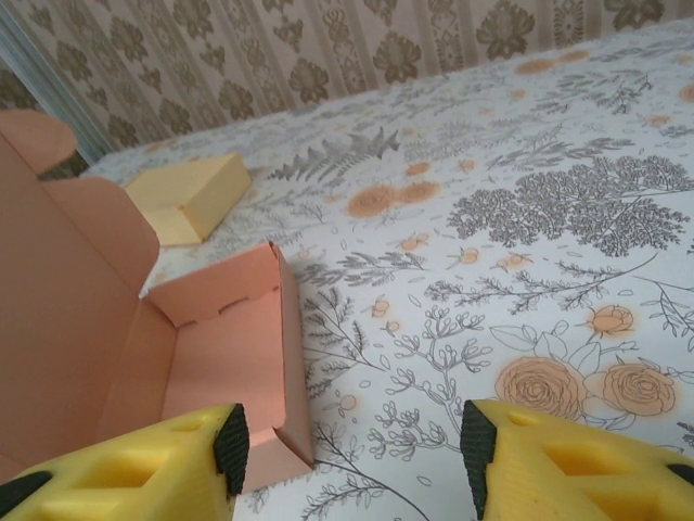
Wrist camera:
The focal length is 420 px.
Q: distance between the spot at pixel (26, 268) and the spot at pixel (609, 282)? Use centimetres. 30.5 cm
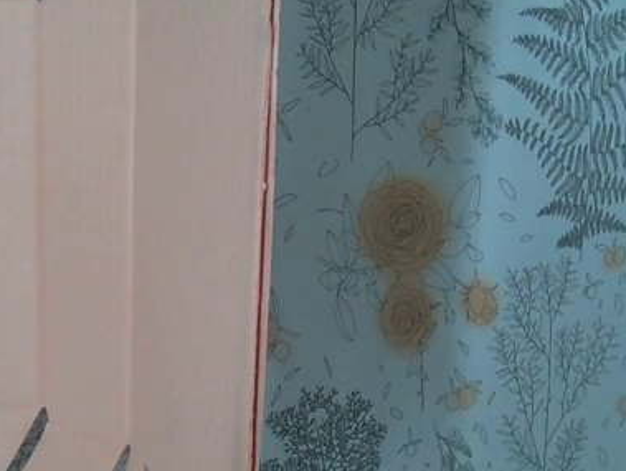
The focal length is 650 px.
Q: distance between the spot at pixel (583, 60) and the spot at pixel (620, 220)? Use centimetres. 8.1 cm
